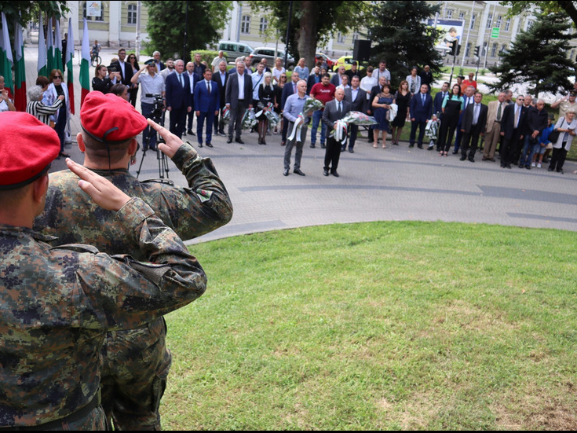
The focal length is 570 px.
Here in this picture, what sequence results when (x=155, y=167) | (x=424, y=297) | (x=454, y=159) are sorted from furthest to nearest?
(x=454, y=159)
(x=155, y=167)
(x=424, y=297)

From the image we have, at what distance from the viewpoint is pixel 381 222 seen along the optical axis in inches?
398

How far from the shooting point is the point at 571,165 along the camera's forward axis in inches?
708

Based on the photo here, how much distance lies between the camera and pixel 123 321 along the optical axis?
205cm

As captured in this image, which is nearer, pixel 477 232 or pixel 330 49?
pixel 477 232

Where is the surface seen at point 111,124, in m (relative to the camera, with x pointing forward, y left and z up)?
(2.79, 0.88, 0.46)

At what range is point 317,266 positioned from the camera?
730 centimetres

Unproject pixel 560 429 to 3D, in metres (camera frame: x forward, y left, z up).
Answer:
(4.22, -1.93, -1.51)

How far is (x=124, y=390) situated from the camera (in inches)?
118

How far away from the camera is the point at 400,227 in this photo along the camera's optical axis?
9780 mm

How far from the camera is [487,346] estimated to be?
208 inches

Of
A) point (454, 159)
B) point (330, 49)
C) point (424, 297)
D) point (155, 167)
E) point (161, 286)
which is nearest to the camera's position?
point (161, 286)

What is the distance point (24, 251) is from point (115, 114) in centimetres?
109

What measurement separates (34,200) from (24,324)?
0.44m

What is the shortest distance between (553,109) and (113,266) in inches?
1155

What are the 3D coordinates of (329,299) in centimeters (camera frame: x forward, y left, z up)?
(616, -43, -88)

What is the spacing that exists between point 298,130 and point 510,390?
29.5ft

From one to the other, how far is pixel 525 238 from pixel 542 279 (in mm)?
2459

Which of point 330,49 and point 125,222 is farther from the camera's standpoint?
point 330,49

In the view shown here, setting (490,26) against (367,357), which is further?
(490,26)

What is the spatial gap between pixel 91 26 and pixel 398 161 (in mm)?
45094

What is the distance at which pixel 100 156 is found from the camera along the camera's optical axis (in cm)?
286

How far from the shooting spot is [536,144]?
55.1 feet
